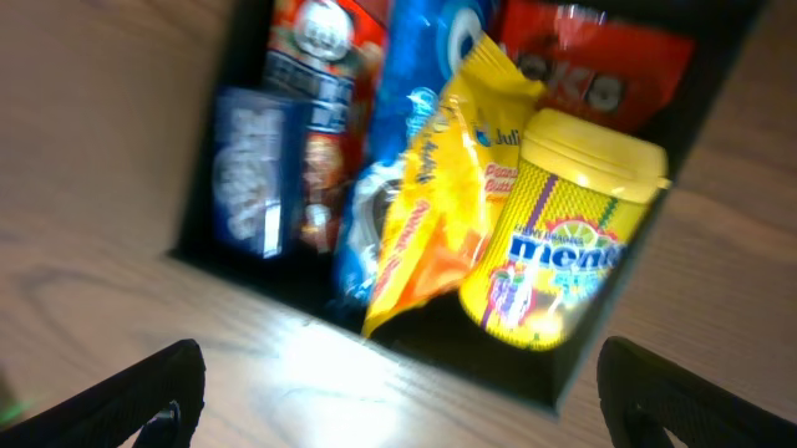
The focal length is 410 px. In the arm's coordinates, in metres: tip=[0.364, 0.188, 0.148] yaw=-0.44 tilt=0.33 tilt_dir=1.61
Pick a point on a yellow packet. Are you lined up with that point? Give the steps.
Yellow packet: at (435, 213)
Where the gripper would land: (422, 282)
Error right in the image ≈ 0.005 m
Error up in the image ≈ 0.029 m
Image right, in the arm's axes = (cos(yaw), sin(yaw)) = (cos(-0.44), sin(-0.44)) = (0.905, -0.426)
Image up, in the arm's axes = (-sin(yaw), cos(yaw)) = (0.426, 0.905)
Move = error right × image right + error up × image up = 0.005 × (0.905, -0.426) + 0.029 × (0.426, 0.905) = (0.017, 0.024) m
Target = tip + move = (0.364, 0.188) + (0.017, 0.024) = (0.381, 0.212) m
Length of the move = √(0.017² + 0.024²) = 0.029 m
Lined up (within 0.02 m)? 0.029 ≥ 0.02, so no
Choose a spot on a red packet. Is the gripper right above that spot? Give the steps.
Red packet: at (585, 62)
Where the gripper would land: (422, 282)
Error right in the image ≈ 0.068 m
Error up in the image ≈ 0.094 m
Image right, in the arm's axes = (cos(yaw), sin(yaw)) = (cos(-0.44), sin(-0.44)) = (0.905, -0.426)
Image up, in the arm's axes = (-sin(yaw), cos(yaw)) = (0.426, 0.905)
Move = error right × image right + error up × image up = 0.068 × (0.905, -0.426) + 0.094 × (0.426, 0.905) = (0.102, 0.056) m
Target = tip + move = (0.364, 0.188) + (0.102, 0.056) = (0.466, 0.244) m
Length of the move = √(0.102² + 0.056²) = 0.116 m
Lined up (within 0.02 m)? 0.116 ≥ 0.02, so no
